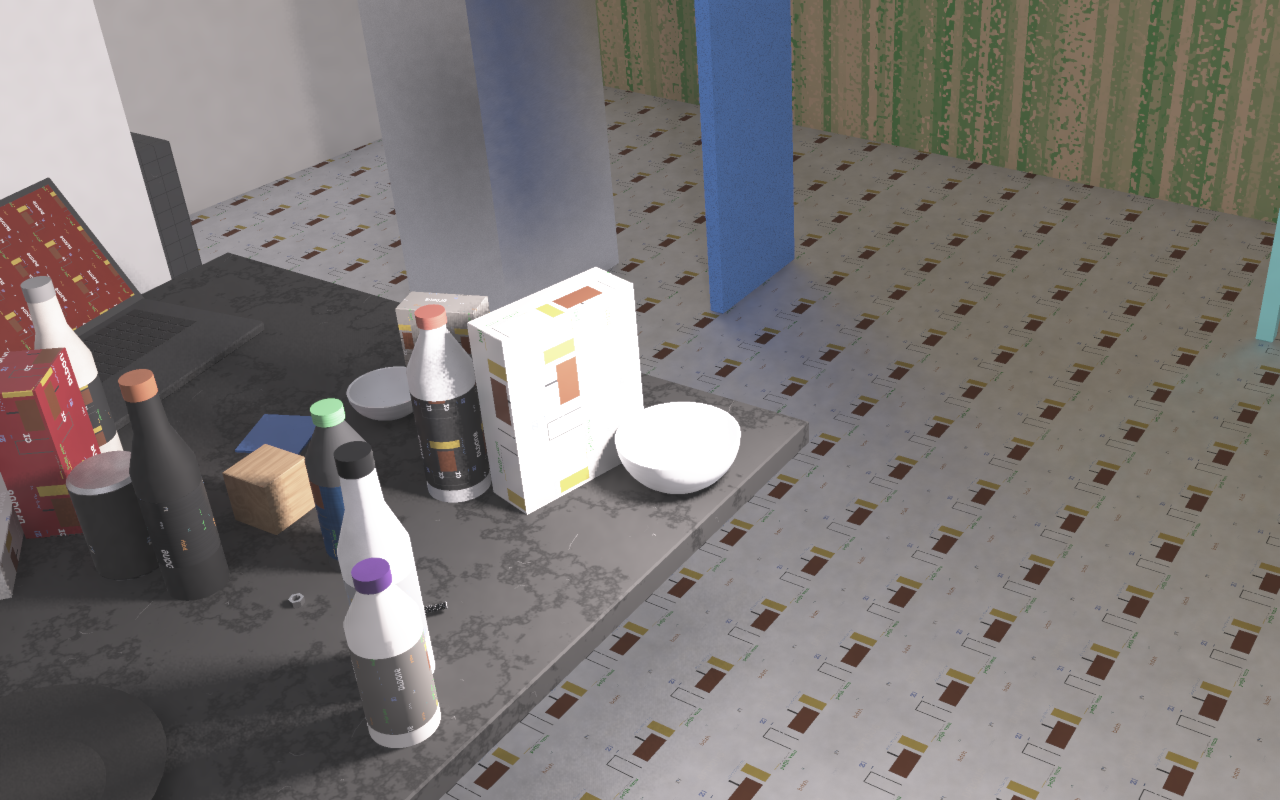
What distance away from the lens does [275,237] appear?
3800 millimetres

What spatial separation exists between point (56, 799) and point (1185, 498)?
2.009 metres

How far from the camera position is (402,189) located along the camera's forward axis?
3.173 metres

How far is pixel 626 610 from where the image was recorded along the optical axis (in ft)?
4.106

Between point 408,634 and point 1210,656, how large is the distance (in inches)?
59.41

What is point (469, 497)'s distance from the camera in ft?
4.565

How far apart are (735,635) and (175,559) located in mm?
1149

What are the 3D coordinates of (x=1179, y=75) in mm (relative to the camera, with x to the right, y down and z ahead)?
(1372, -825, 3396)

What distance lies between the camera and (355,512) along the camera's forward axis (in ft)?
3.504

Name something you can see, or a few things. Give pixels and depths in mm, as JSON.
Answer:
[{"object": "bowl", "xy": [678, 446], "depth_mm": 1430}, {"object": "box", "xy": [42, 438], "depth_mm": 1329}]

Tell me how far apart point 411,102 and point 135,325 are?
4.501ft

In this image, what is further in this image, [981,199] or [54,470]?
[981,199]

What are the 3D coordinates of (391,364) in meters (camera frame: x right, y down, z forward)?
(-0.309, -0.044, 1.659)

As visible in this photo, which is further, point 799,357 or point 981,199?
point 981,199

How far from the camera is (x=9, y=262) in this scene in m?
1.732

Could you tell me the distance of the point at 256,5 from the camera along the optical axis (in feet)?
13.006

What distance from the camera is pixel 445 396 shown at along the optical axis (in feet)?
4.349

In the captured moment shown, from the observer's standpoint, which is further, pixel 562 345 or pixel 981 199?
pixel 981 199
